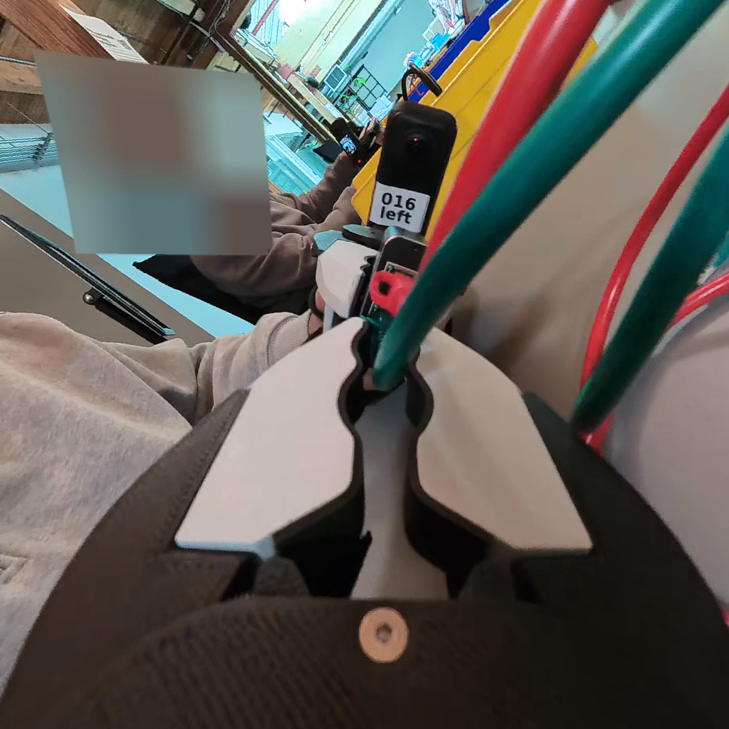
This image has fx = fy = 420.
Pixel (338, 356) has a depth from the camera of 0.11 meters.
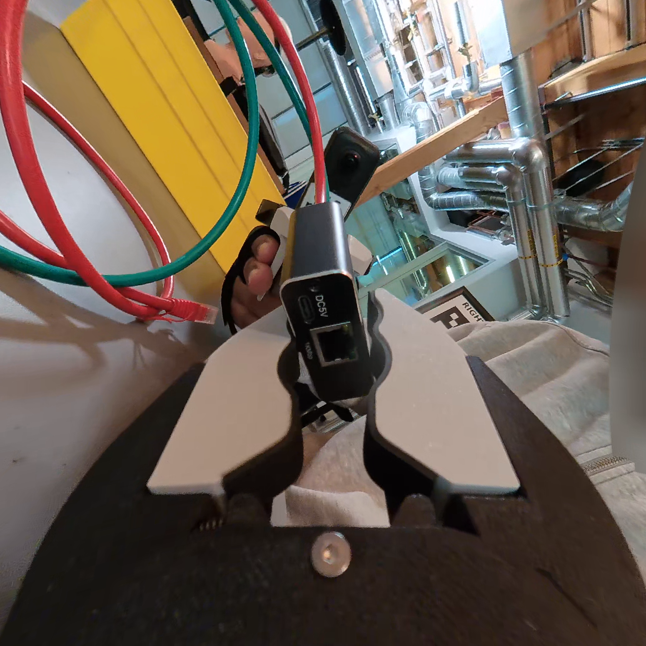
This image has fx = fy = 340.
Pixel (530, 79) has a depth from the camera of 2.31 meters.
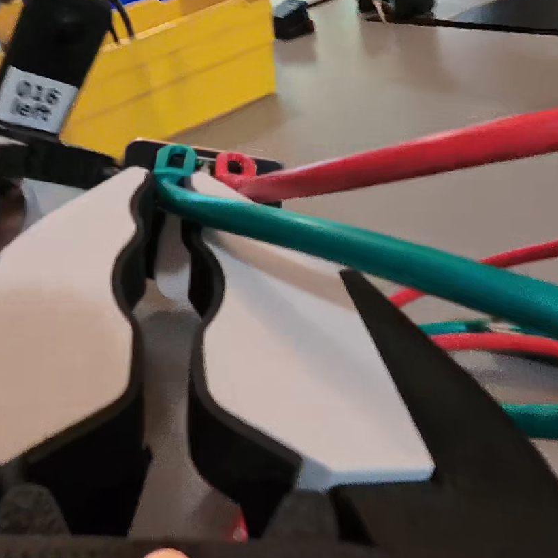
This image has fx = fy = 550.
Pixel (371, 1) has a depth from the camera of 0.73 meters.
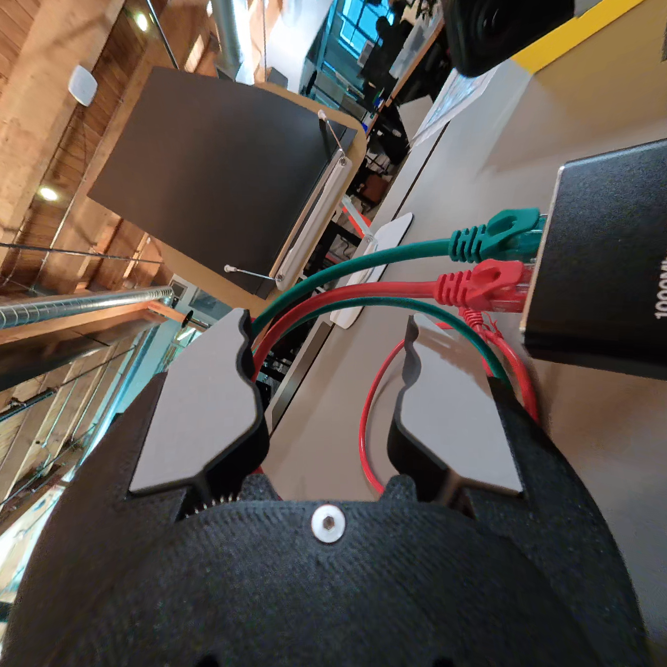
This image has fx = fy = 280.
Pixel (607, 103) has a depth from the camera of 0.21 meters.
